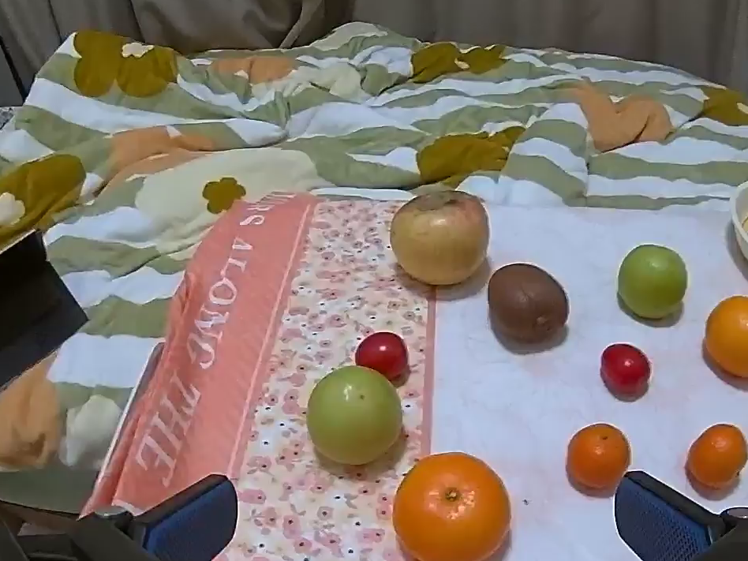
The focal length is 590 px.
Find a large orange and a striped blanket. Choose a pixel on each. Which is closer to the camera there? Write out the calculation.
Large orange: at (450, 513), depth ≈ 26.7 cm
Striped blanket: at (130, 143), depth ≈ 91.0 cm
Compare the depths: 26.7 < 91.0
Closer to the camera: large orange
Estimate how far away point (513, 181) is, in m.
0.797
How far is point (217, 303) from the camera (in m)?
0.420
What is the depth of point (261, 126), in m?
0.998
